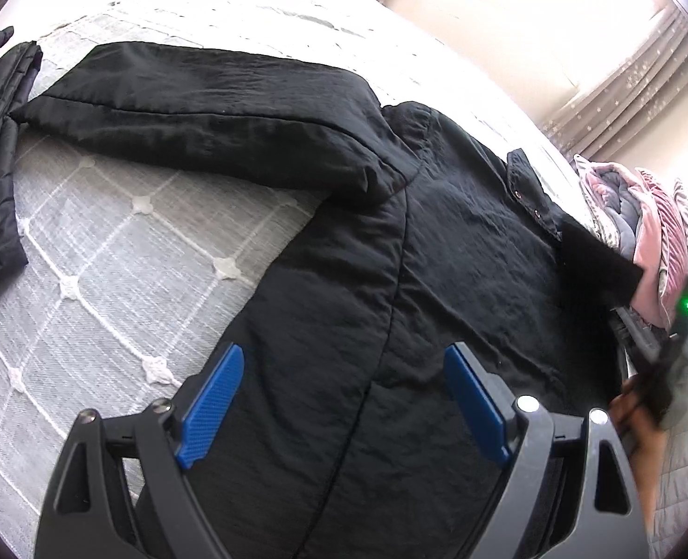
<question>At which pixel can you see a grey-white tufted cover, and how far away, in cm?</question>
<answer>(97, 256), 13 cm</answer>
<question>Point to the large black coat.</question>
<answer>(399, 265)</answer>
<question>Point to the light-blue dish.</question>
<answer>I'd need a view that shows the light-blue dish, and this one doesn't.</answer>
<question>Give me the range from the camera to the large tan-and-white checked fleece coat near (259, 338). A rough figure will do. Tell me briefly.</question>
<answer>This photo doesn't show any large tan-and-white checked fleece coat.</answer>
